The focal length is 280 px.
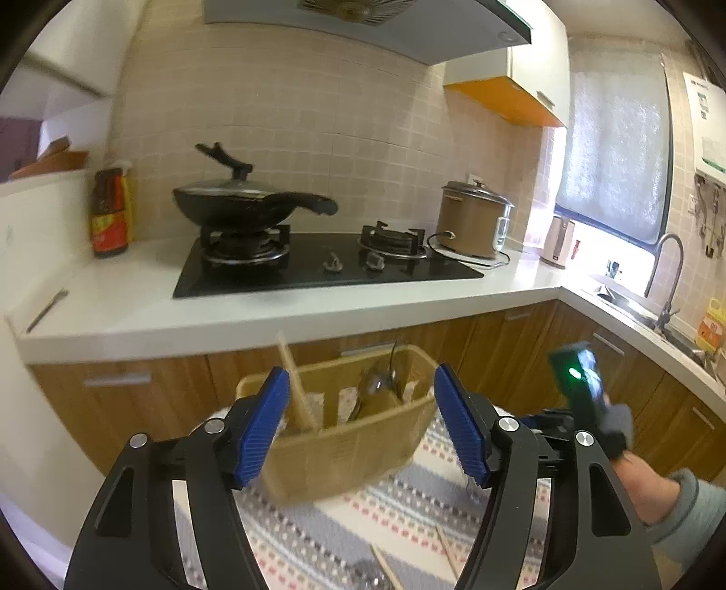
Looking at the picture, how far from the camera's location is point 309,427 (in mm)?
214

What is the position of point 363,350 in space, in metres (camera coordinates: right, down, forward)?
(0.001, 0.091, 0.508)

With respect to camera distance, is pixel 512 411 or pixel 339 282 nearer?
pixel 339 282

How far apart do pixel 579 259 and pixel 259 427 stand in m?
1.686

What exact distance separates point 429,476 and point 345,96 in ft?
3.483

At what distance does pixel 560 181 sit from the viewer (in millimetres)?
1175

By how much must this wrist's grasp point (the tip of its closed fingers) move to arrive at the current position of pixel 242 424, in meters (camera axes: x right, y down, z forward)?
(-0.038, 0.005, -0.053)

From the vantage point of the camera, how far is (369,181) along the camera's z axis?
0.978 m

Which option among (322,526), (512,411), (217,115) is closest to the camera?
(322,526)

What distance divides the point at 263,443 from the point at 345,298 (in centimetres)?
39.9

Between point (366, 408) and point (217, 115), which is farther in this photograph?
point (217, 115)

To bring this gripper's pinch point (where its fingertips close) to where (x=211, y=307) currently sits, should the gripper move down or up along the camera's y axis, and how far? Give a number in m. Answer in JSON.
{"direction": "up", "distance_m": 0.025}

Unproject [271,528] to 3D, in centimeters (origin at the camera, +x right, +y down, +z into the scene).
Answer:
(-9.6, 23.8, 20.8)

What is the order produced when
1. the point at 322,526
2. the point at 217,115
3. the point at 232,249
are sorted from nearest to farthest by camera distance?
the point at 322,526
the point at 232,249
the point at 217,115

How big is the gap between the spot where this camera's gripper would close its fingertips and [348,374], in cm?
14.7

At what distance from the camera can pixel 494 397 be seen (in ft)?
3.147

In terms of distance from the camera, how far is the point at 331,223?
0.985 meters

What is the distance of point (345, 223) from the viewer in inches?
39.83

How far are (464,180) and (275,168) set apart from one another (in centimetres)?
84.8

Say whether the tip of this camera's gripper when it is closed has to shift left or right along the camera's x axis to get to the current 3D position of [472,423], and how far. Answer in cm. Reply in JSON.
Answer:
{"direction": "right", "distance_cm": 3.4}

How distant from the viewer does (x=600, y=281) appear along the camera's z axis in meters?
1.058

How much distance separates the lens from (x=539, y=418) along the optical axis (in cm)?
25.6

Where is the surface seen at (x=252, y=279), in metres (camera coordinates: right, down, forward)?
(-0.203, -0.040, 0.489)

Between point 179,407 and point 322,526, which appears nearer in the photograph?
point 322,526

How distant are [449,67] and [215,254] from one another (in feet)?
3.811

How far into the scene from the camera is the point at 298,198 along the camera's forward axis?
15.30 inches

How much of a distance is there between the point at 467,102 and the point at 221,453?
1415 mm
